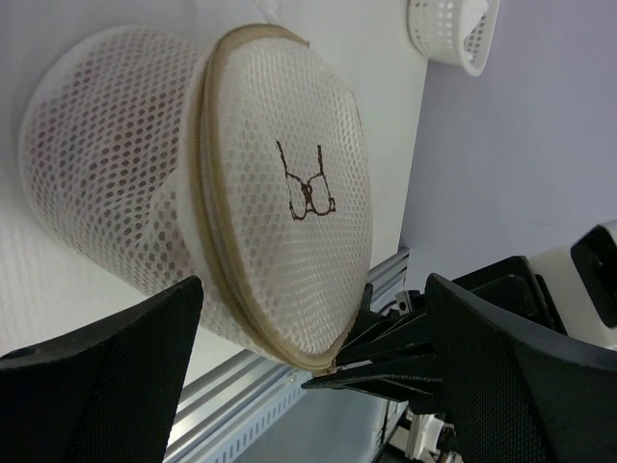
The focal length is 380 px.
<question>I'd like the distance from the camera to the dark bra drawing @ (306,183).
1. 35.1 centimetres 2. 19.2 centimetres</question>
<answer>2. 19.2 centimetres</answer>
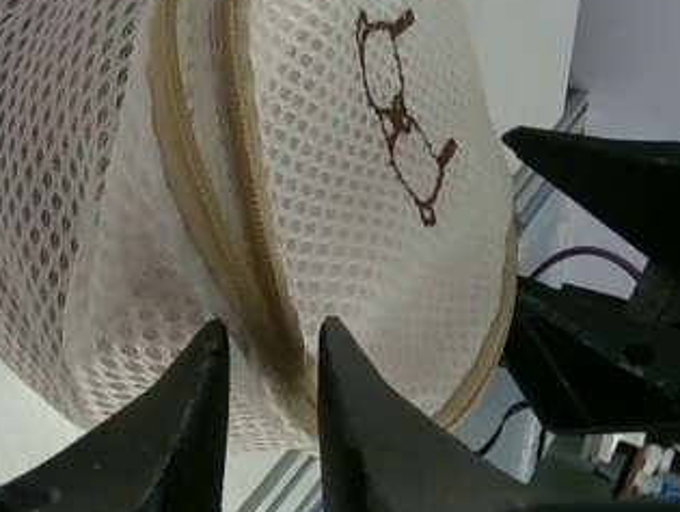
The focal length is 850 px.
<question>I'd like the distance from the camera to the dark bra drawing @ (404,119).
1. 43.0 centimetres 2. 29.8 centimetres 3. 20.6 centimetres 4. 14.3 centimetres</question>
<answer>3. 20.6 centimetres</answer>
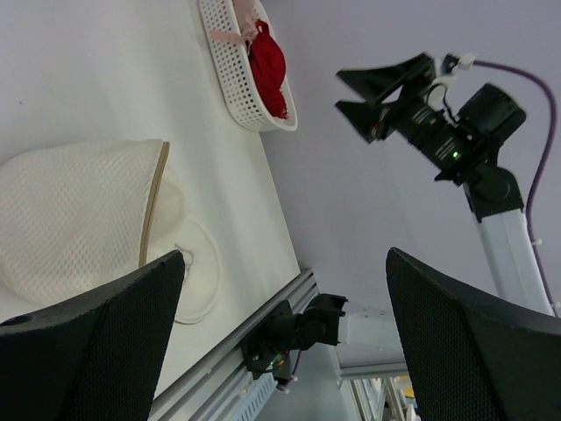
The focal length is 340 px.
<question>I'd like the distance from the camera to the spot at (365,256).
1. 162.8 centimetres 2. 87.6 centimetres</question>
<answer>2. 87.6 centimetres</answer>
